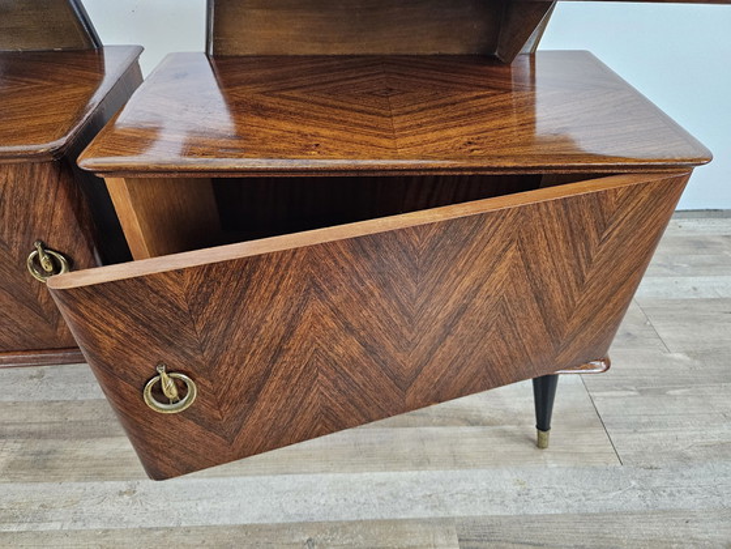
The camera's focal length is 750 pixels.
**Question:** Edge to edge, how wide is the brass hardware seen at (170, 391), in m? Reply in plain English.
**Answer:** From the image, the width of the brass hardware seen at (170, 391) is estimated at 0.046 meters.

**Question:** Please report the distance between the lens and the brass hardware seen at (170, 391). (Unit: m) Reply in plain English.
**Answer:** The camera sees the brass hardware seen at (170, 391) at a depth of 0.684 meters.

